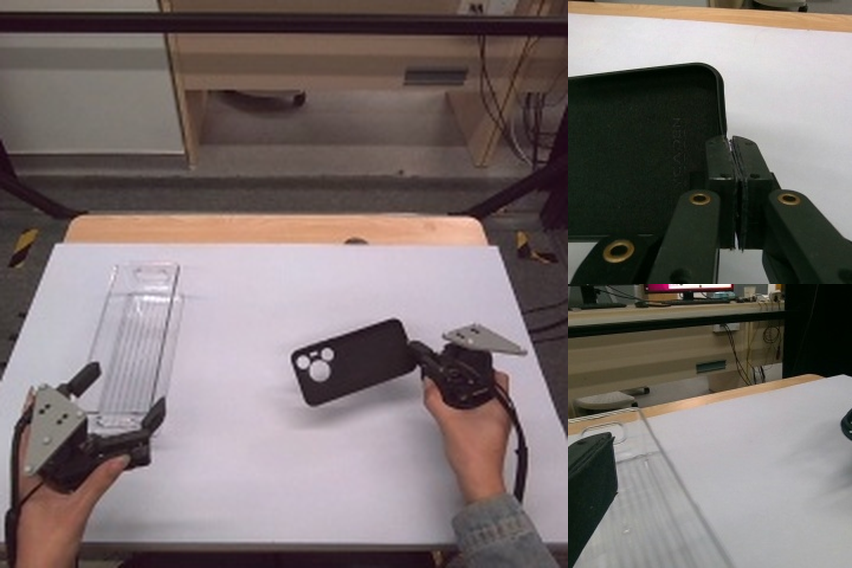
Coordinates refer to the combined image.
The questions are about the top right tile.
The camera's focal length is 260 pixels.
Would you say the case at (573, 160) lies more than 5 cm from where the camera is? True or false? true
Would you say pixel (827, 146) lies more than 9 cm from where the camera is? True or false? true
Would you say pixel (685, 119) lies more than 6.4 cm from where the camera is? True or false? true
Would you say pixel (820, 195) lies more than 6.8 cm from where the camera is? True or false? true
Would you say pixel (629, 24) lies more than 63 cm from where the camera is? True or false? false
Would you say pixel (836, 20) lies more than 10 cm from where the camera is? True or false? true
